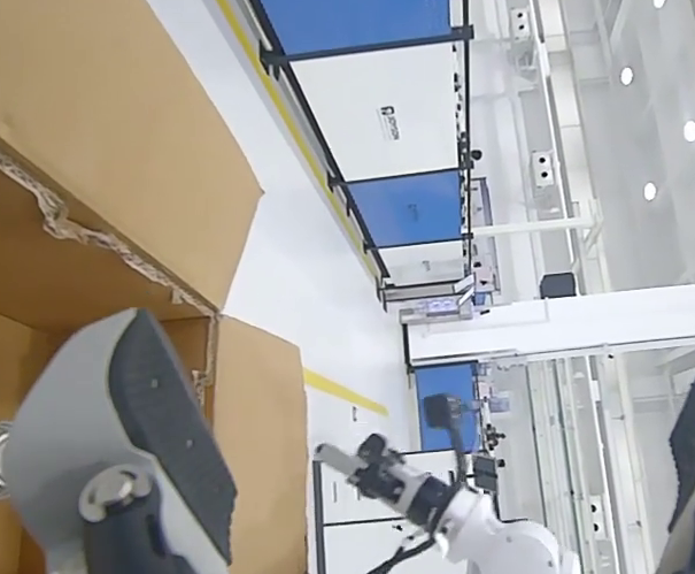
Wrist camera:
Query: Quick sanity check: point [92, 58] more than 0.2 m out from the camera? Format: JSON
Result: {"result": true}
Query: closer to camera: point [693, 63] or point [439, 143]? Format: JSON
Result: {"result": "point [439, 143]"}
Query: In this picture, how far from the camera is point [184, 357]? (Unit: meters) Format: JSON
Result: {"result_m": 0.47}
Query: Work out how far point [647, 520] is from the camera's viewpoint. (Unit: meters) Format: JSON
Result: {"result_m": 6.86}
Query: Compute the norm of the vector from point [439, 143] to point [92, 58]. (Unit: meters) Format: JSON
Result: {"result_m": 3.85}
Query: What's the distance to point [624, 192] from the camera position? (Unit: meters) Format: JSON
Result: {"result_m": 7.59}
Query: How much distance lies between point [624, 192] and point [184, 357], point to point? (Unit: meters) Format: JSON
Result: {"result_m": 8.36}
Query: Checking: how far is point [647, 520] from point [611, 99]? (Unit: meters) Format: JSON
Result: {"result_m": 6.14}
